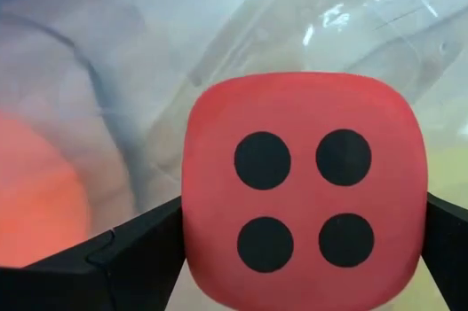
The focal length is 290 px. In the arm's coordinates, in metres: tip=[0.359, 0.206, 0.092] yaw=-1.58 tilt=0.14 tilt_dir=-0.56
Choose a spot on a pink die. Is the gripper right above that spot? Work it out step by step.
Pink die: at (305, 187)
Spot straight below the gripper: (301, 204)
Gap right in the picture ~ -0.003 m
Gap up in the picture ~ 0.016 m
Picture right, in the arm's axes = (cos(yaw), sin(yaw)) = (cos(-1.58), sin(-1.58)) = (-0.009, -1.000)
Picture up, in the arm's axes = (-sin(yaw), cos(yaw)) = (1.000, -0.009)
Move = gap right * picture right + gap up * picture up = -0.003 * (-0.009, -1.000) + 0.016 * (1.000, -0.009) = (0.016, 0.003) m
New position = tip + move = (0.359, 0.206) + (0.016, 0.003) = (0.375, 0.209) m
Length of the move = sqrt(0.016**2 + 0.003**2) = 0.016 m
Lined up (within 0.02 m)? 0.016 < 0.02, so yes
